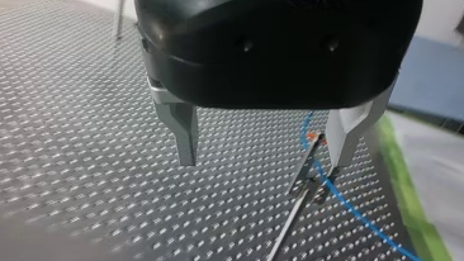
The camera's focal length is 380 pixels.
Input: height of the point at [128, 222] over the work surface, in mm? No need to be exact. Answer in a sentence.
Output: Its height is 0 mm.
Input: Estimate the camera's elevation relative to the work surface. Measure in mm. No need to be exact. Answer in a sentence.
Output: The camera is at 285 mm.
